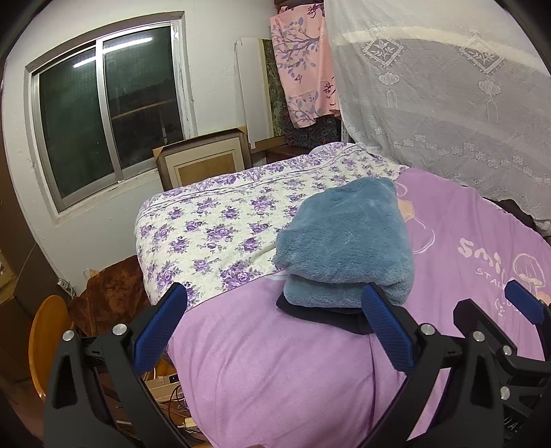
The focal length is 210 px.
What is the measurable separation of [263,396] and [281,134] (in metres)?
1.624

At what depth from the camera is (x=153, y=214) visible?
0.546 meters

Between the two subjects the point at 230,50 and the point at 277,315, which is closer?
the point at 277,315

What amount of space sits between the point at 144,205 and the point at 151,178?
2.235ft

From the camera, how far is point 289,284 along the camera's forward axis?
0.876 feet

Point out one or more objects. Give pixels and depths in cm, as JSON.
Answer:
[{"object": "floral sheet", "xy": [214, 227], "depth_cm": 48.1}, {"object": "folded dark garment", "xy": [327, 314], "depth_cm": 26.5}]

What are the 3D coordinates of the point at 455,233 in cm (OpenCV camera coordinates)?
(45.5, 1.6, 38.8)

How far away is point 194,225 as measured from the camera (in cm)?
48.7

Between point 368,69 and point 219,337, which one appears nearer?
point 219,337

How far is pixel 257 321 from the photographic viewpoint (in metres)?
0.278

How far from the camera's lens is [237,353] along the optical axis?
9.21 inches

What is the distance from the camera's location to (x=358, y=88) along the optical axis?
75.1cm

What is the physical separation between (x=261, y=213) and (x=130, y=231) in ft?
3.598

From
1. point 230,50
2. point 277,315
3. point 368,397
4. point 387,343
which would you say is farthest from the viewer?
point 230,50

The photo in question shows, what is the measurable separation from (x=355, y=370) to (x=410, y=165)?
0.853 meters

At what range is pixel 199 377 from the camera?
0.206m

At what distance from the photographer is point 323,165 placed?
0.789 meters

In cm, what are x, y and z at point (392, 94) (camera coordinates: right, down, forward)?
(48.2, -53.9, 64.7)
